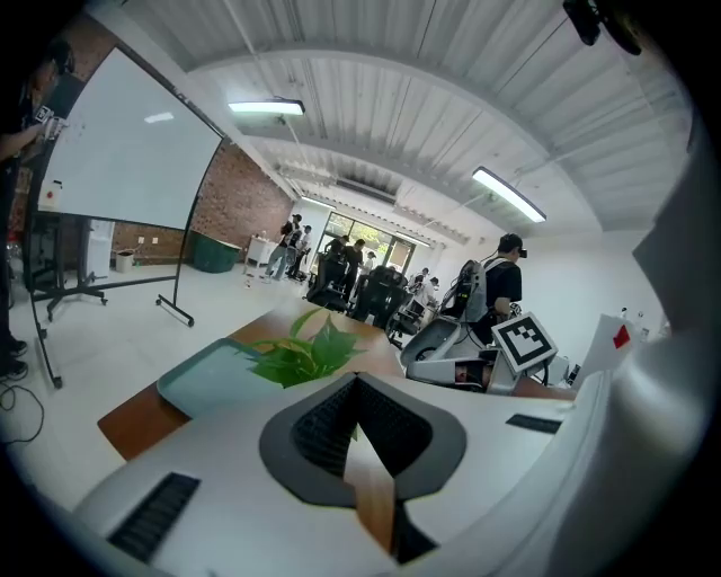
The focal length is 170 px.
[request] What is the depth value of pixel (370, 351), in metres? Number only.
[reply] 0.70
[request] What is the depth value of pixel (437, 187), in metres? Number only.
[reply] 2.52
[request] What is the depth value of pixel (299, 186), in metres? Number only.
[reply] 4.54
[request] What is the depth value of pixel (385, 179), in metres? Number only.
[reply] 3.25
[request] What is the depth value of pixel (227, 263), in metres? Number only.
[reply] 2.90
